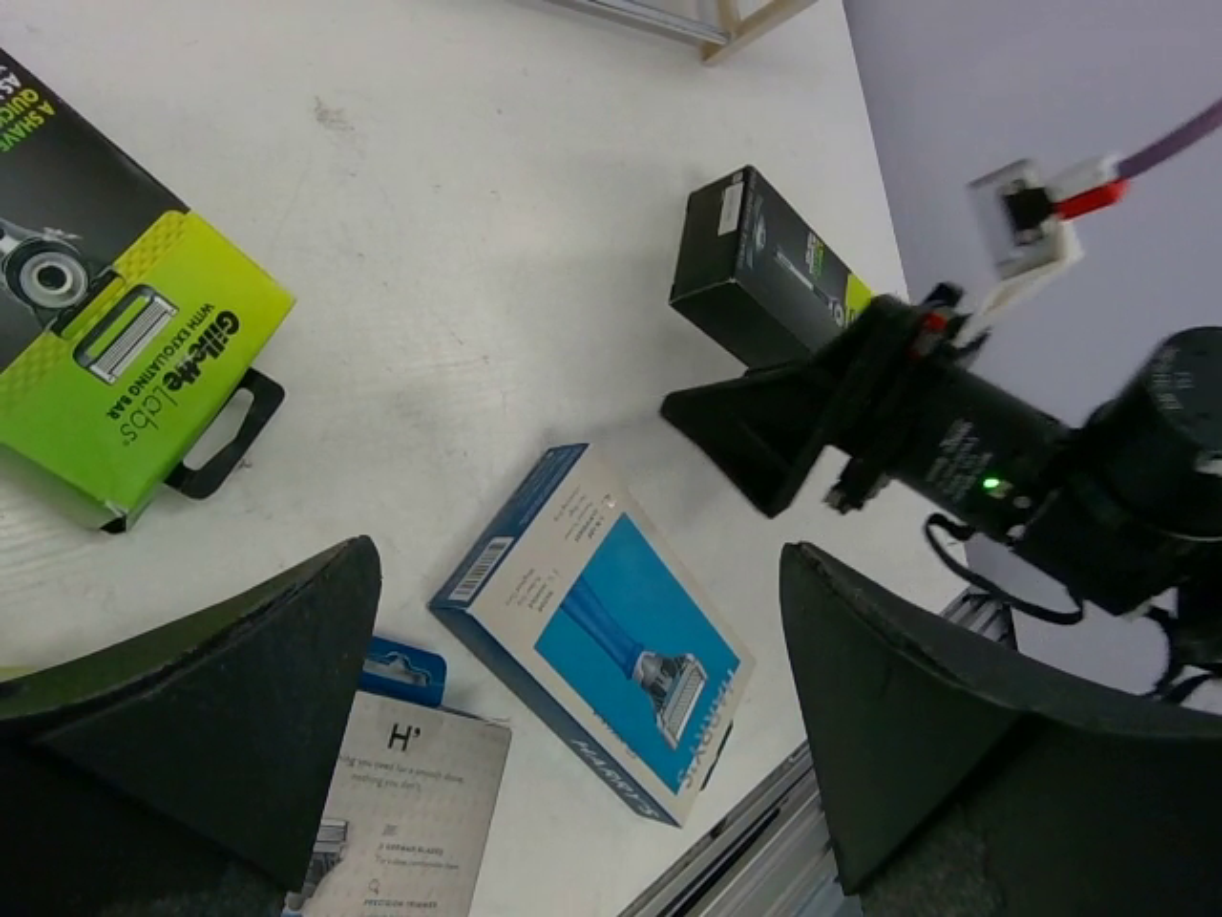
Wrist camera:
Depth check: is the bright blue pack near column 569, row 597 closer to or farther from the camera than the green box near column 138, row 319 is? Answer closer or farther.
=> Farther.
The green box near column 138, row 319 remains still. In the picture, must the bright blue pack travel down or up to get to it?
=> Up.
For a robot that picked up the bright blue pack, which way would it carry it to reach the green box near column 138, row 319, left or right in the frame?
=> Left.
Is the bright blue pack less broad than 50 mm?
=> No.
